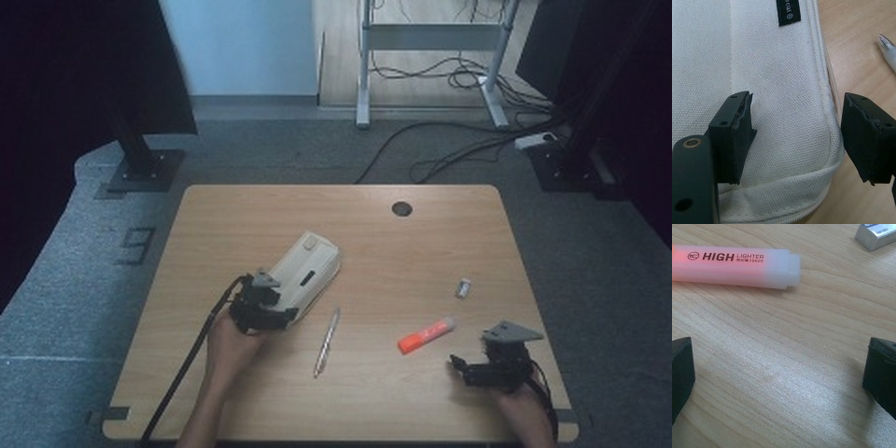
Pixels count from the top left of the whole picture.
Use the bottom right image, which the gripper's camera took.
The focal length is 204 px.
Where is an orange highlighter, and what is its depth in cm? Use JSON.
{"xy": [699, 263], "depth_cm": 11.9}
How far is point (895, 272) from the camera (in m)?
0.13
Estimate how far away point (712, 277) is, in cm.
12.1
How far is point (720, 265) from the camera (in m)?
0.12
